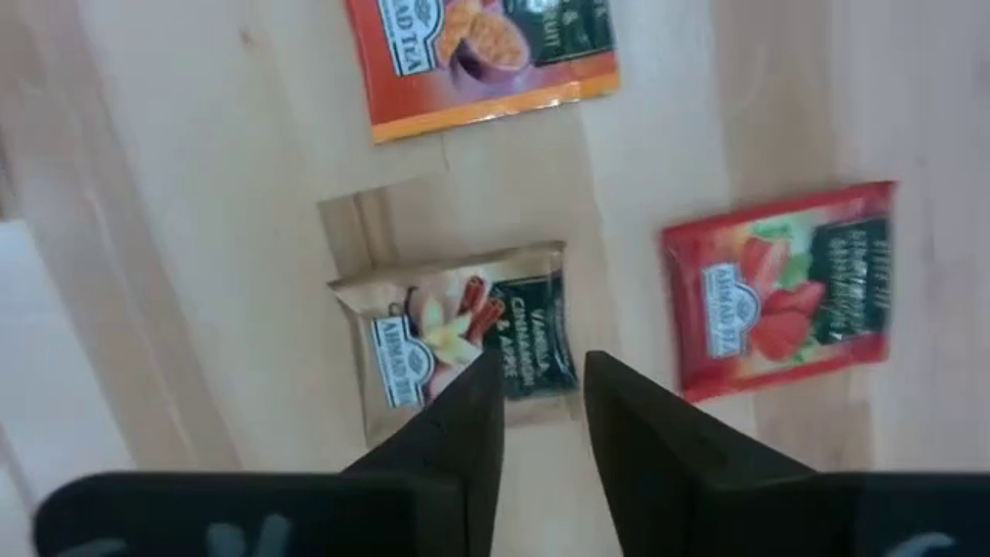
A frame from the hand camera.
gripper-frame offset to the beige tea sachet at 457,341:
Left 24 millimeters, down 23 millimeters and forward 57 millimeters.
